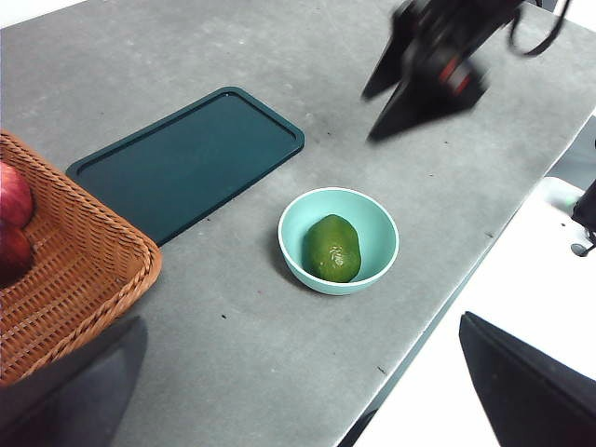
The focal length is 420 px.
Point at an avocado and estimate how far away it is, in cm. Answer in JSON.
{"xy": [332, 248], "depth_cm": 42.0}
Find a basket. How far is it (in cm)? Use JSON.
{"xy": [65, 270], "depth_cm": 42.1}
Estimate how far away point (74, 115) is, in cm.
57.3
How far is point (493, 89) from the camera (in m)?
0.682
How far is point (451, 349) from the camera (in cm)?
41.5
